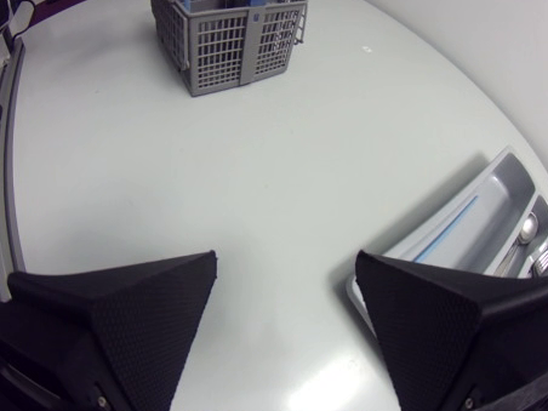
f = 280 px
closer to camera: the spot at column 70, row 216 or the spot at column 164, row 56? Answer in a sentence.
It's the spot at column 70, row 216.
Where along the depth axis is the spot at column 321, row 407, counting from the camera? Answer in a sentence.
The camera is 7 in from the spot at column 321, row 407.
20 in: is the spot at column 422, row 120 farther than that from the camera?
No
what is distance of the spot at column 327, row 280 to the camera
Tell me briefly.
Depth: 9 in.
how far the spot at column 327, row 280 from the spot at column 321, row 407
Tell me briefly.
Straight line: 5 in.
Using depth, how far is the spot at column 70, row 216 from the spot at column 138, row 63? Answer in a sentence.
The distance is about 10 in.
